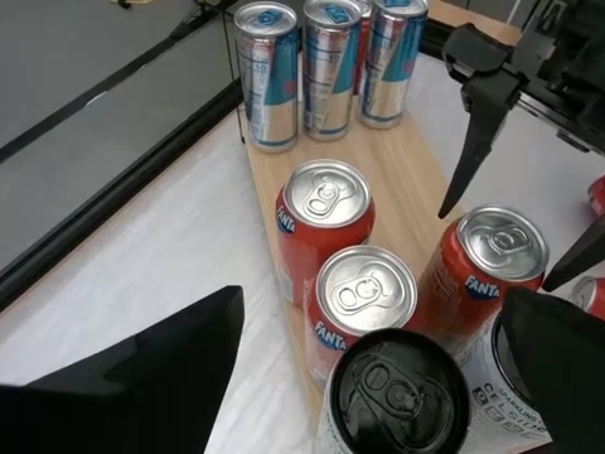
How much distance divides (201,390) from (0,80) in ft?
8.036

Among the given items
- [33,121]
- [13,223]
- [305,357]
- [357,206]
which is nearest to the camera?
[357,206]

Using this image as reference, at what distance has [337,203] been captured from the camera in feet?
0.807

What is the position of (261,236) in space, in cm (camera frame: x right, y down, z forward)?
(-4.2, 1.0, 42.9)

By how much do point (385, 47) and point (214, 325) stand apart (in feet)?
1.196

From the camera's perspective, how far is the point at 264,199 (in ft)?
1.325

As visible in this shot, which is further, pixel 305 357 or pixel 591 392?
pixel 305 357

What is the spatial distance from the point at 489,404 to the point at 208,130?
1.471 feet

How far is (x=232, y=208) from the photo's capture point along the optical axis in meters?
0.450

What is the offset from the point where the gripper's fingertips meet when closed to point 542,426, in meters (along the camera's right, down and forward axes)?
(0.074, 0.057, 0.041)

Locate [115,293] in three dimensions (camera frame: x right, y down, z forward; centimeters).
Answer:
(-17.3, 6.2, 39.1)

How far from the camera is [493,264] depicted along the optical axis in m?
0.203

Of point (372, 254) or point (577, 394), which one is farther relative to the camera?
point (372, 254)

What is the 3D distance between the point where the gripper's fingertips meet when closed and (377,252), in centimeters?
11.9

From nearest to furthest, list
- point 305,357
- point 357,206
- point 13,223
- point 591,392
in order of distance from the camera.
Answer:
point 591,392, point 357,206, point 305,357, point 13,223

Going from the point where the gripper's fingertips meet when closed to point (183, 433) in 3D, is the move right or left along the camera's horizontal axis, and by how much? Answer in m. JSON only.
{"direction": "left", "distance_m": 0.040}

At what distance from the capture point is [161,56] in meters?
2.124

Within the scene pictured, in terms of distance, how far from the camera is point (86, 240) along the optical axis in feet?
1.388

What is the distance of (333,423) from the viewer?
147mm

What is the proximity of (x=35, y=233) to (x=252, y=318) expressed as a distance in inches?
56.38

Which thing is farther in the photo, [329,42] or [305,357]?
[329,42]

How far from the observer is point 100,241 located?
1.385 ft

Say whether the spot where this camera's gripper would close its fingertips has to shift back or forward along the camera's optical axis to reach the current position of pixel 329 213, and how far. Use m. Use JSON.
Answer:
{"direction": "forward", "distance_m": 0.133}

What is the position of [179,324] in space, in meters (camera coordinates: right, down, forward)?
(-0.024, 0.019, 0.081)

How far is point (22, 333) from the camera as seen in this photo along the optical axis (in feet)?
1.209

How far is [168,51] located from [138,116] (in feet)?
1.667

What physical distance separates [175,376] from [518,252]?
191 mm
